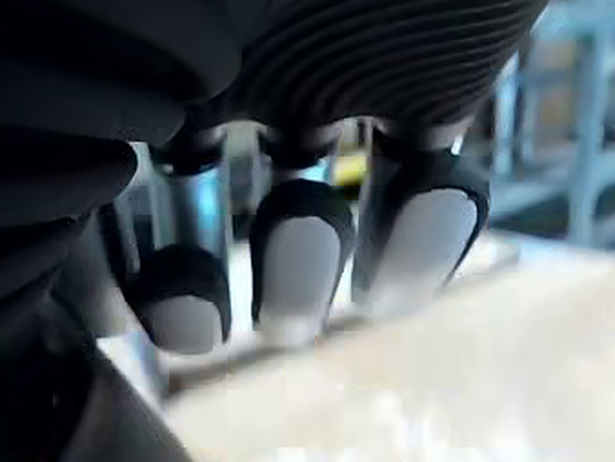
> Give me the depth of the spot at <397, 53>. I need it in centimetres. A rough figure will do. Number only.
8
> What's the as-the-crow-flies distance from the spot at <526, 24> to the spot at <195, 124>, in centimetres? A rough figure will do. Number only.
5
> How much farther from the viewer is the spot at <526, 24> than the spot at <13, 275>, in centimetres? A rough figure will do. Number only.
3
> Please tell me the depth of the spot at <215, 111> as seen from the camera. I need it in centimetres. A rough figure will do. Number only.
9
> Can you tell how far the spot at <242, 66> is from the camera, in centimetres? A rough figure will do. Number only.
8
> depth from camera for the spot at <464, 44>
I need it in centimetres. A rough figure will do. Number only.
8
